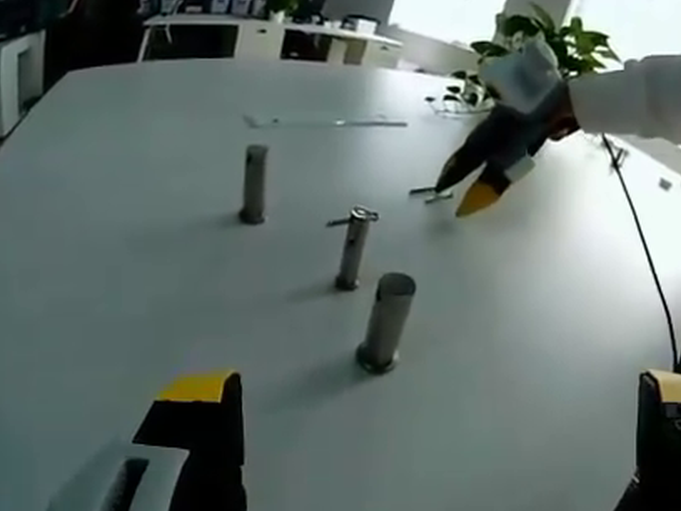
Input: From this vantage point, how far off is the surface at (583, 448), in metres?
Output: about 0.162 m
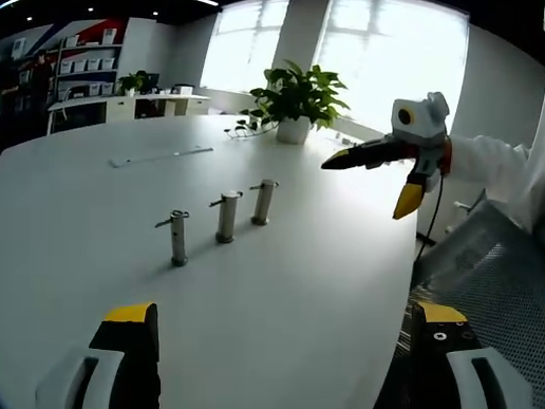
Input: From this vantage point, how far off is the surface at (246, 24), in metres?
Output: about 2.842 m
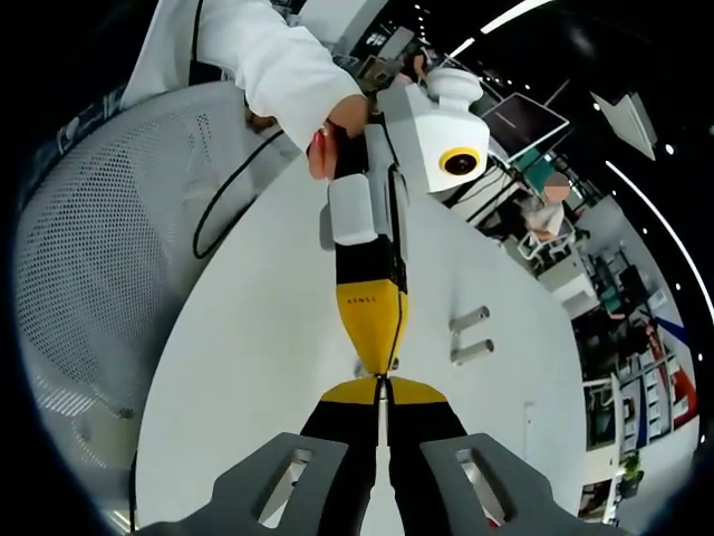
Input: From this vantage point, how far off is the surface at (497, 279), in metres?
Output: about 0.510 m
